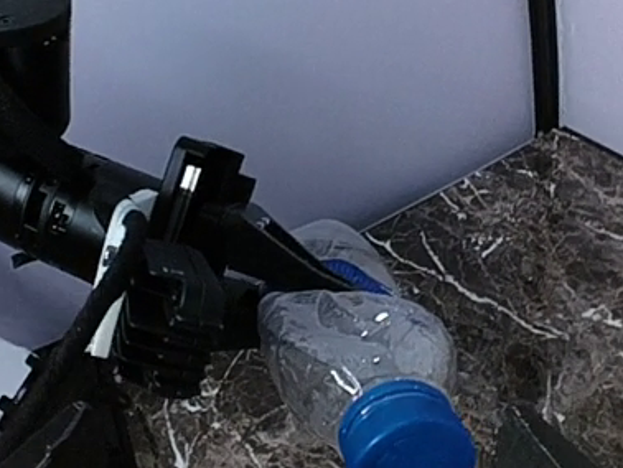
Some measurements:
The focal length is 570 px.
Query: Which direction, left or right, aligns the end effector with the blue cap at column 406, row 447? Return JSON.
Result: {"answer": "right"}
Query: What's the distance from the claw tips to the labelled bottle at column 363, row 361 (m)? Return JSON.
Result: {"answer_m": 0.060}
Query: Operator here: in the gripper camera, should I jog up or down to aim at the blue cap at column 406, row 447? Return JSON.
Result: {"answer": "down"}
